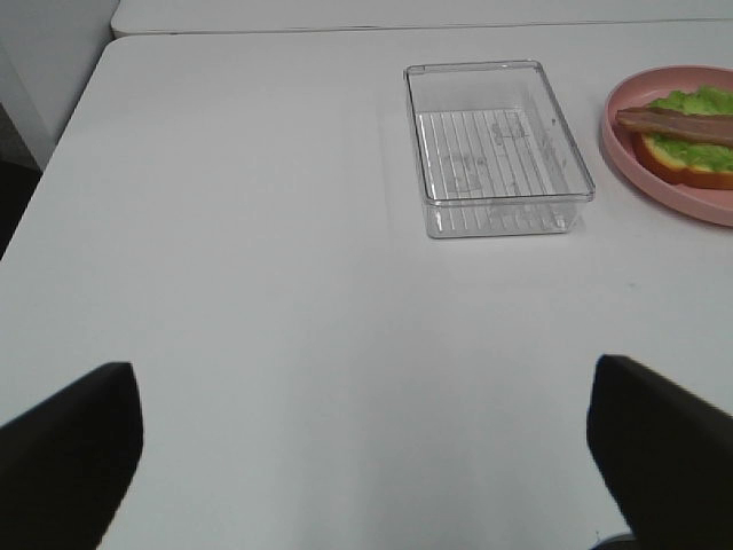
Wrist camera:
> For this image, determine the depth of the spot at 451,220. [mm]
455 millimetres
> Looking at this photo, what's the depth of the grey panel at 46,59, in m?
0.554 metres
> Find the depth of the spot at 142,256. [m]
0.460 metres
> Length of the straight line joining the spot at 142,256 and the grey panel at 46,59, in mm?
248 millimetres
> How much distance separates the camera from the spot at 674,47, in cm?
65.7 centimetres
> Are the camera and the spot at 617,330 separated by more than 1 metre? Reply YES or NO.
NO
